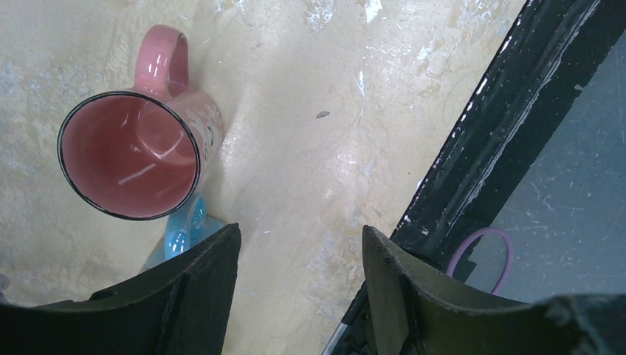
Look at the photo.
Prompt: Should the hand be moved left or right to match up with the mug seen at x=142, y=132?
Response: I'd say left.

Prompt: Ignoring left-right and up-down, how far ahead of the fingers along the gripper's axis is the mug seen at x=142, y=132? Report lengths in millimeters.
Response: Around 150 millimeters forward.

